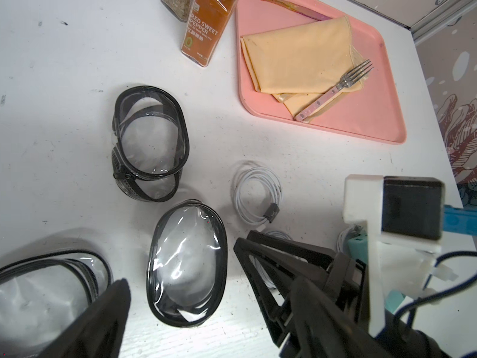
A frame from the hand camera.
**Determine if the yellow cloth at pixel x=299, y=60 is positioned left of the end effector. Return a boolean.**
False

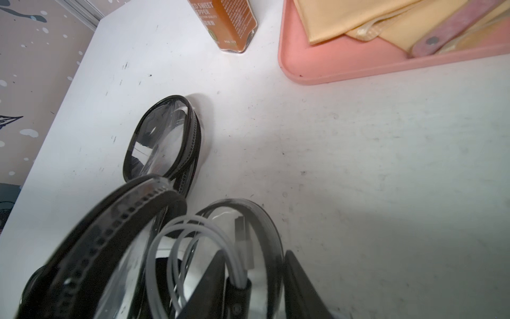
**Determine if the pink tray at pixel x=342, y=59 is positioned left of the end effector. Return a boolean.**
False

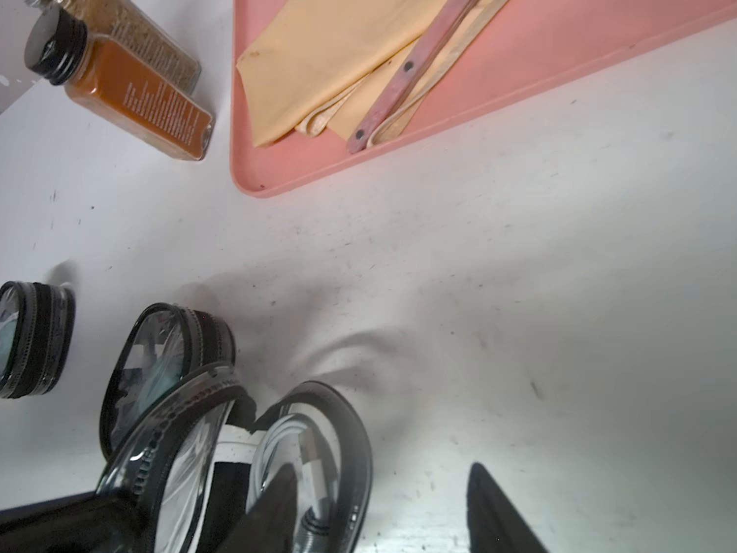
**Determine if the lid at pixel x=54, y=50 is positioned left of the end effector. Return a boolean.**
True

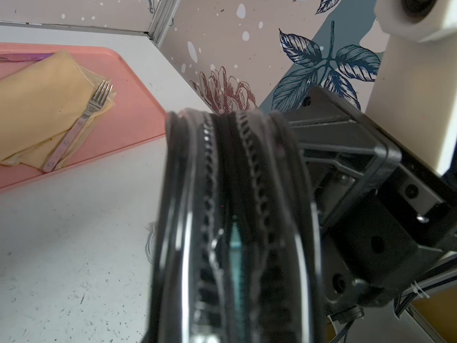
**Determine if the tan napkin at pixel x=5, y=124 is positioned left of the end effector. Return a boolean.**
True

